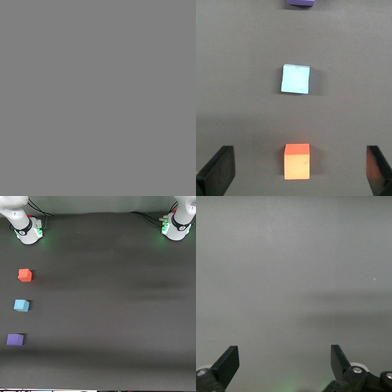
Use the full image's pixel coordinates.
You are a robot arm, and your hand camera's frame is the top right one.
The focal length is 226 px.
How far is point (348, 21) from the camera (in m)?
0.564
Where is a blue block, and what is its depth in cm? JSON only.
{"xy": [295, 79], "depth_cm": 53.3}
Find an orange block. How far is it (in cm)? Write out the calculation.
Position in the image: (296, 161)
Endpoints: (296, 144), (296, 179)
Apparent size = 179 - 144 = 35 px
Real size ≈ 8.4 cm
Depth = focal length * real size / apparent size = 226 * 8.4 / 35 = 54.2 cm
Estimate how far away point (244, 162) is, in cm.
59.1
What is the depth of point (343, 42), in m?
0.569
